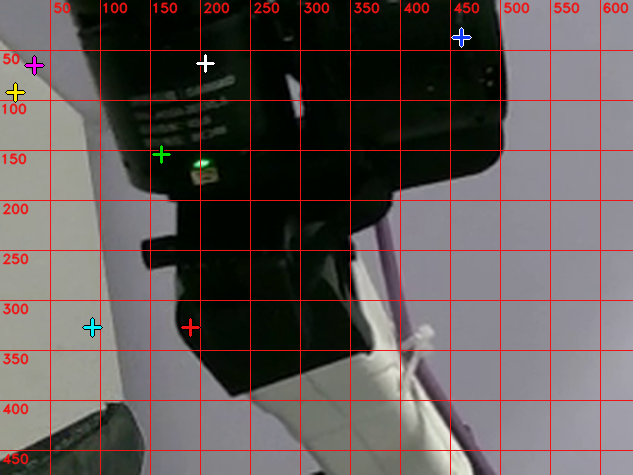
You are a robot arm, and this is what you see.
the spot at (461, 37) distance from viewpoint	10.8 in.
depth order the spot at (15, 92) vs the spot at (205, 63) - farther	The spot at (15, 92).
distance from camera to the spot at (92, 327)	42.2 in.
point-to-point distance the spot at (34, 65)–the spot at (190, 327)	36.4 in.
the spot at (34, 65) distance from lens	45.9 in.
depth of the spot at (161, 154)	11.3 in.
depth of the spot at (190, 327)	12.4 in.
